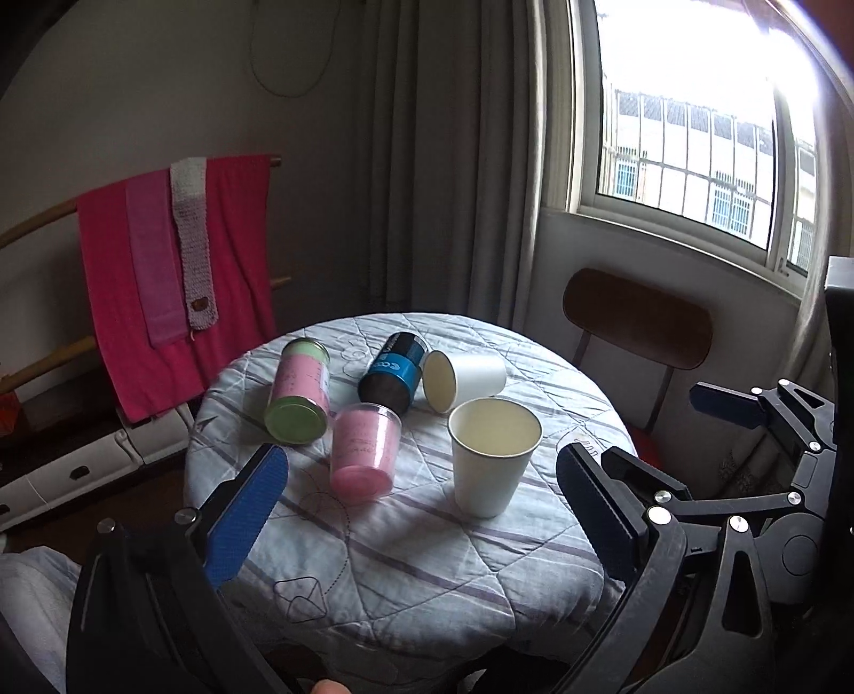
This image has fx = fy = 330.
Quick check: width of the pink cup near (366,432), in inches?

about 2.2 in

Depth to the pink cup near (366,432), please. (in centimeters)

about 27.3 cm

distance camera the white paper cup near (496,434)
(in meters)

about 0.271 m

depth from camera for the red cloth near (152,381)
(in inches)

about 33.4 in

